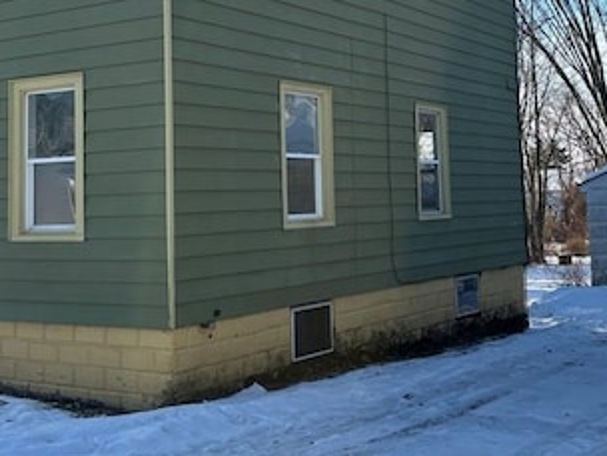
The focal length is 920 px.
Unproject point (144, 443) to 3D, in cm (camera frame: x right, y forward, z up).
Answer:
(-114, 685, -152)

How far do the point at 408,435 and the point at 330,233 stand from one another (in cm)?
310

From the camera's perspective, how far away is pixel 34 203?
8.78 metres

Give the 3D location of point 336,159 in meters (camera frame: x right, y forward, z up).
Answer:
(0.36, 9.95, 0.75)

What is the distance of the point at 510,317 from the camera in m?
13.5

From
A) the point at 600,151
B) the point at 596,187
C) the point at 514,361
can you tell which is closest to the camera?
the point at 514,361

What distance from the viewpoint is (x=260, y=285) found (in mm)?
8795

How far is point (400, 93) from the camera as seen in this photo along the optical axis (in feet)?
36.6

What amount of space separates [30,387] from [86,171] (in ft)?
6.83

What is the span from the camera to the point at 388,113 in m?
10.9

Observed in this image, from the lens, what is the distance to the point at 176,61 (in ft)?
25.5

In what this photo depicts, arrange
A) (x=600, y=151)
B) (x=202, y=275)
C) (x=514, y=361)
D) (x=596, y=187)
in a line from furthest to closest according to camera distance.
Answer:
(x=600, y=151) > (x=596, y=187) > (x=514, y=361) > (x=202, y=275)

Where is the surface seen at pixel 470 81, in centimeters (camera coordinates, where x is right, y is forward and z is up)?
(233, 1276, 205)

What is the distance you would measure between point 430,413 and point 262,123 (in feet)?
10.2

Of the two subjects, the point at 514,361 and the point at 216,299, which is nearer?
the point at 216,299

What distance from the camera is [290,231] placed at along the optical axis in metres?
9.22

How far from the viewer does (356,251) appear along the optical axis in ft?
33.6

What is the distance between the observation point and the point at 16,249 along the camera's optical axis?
8.76 m

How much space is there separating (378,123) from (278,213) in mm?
2224

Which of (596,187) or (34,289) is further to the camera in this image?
(596,187)

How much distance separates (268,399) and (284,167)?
2373mm

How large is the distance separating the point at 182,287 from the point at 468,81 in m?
6.40

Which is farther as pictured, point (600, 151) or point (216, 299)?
point (600, 151)
